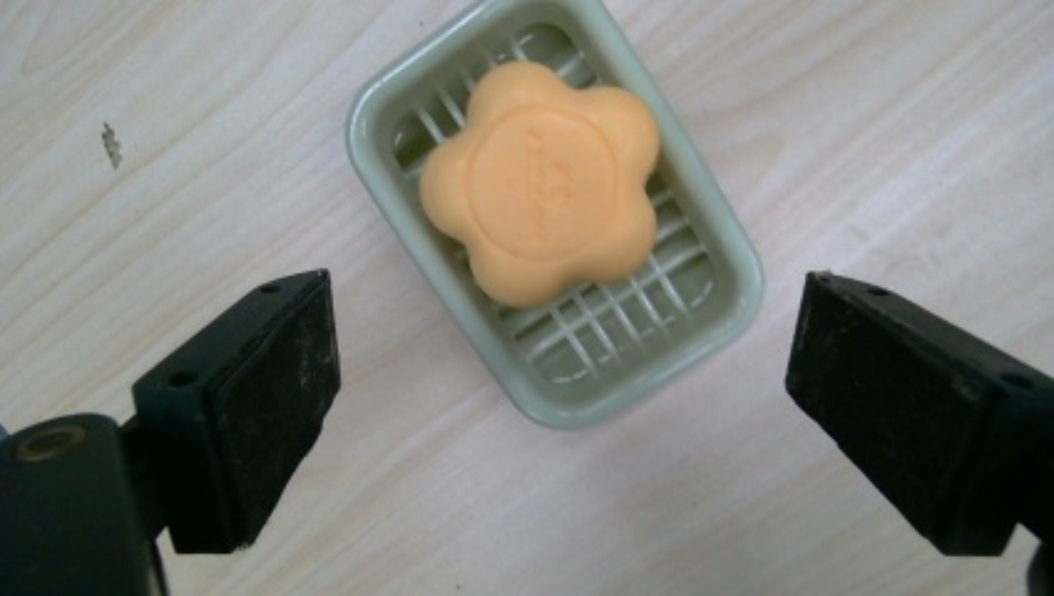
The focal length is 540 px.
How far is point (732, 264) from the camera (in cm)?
15.6
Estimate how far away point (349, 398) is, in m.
0.203
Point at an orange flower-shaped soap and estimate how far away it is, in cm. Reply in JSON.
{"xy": [538, 182], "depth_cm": 13.5}
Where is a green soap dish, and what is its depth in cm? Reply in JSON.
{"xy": [727, 244], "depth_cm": 15.5}
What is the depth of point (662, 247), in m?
0.179
